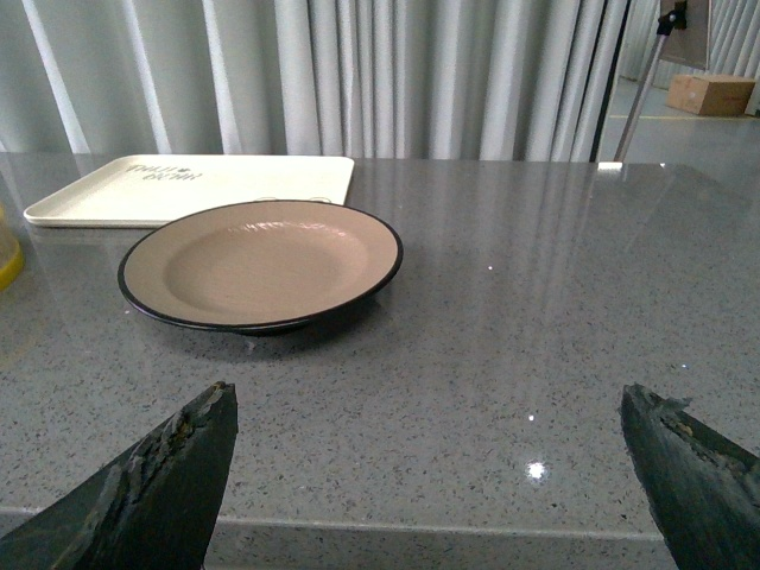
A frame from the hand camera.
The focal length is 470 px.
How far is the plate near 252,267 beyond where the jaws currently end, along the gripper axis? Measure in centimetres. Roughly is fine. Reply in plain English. Only counting the approach direction, the plate near 252,267 is forward of the fingertip plane by 30 centimeters.
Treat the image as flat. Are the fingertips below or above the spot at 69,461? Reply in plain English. The fingertips appear above the spot at 69,461 in the image.
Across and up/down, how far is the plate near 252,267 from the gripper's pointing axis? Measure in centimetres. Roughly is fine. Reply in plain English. To line the gripper up with the plate near 252,267 in its own frame, it should move 12 centimeters to the left and 12 centimeters down.
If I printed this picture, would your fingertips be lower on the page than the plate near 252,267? Yes.
